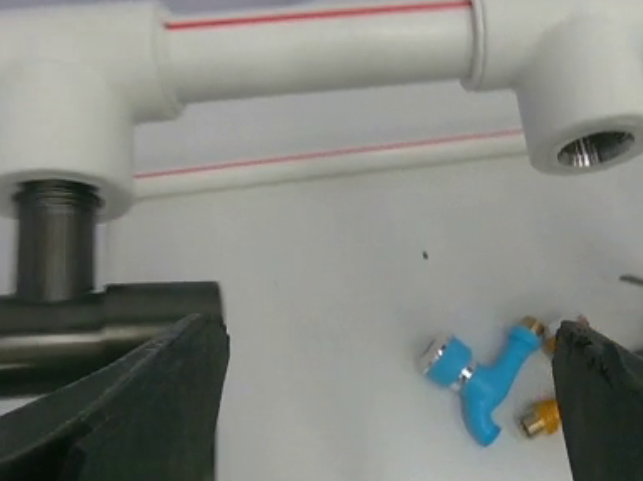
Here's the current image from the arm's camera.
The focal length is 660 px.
The z-distance from the camera to the point at x=150, y=438 is 10.8 cm.
The z-distance from the camera to the point at x=121, y=49 is 18.1 cm.
The z-distance from the camera to the point at x=5, y=91 is 17.9 cm.
